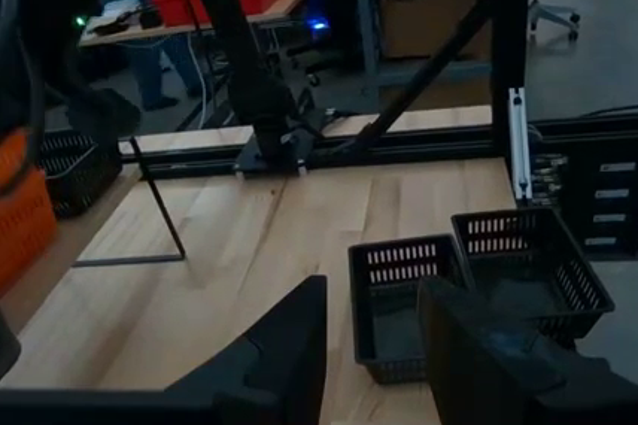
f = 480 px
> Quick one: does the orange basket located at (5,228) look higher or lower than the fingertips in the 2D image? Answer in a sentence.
The orange basket located at (5,228) is higher in the 2D image.
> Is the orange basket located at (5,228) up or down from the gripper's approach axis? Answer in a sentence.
To aim directly at the orange basket located at (5,228), the end effector must shift, in its own frame, down.
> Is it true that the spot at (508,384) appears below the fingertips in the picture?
Yes.
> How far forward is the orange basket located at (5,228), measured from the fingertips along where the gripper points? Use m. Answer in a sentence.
The forward distance from the fingertips along the tool axis to the orange basket located at (5,228) is 0.281 metres.
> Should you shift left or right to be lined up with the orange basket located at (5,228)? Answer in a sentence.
In this image, the orange basket located at (5,228) sits on the gripper's left.
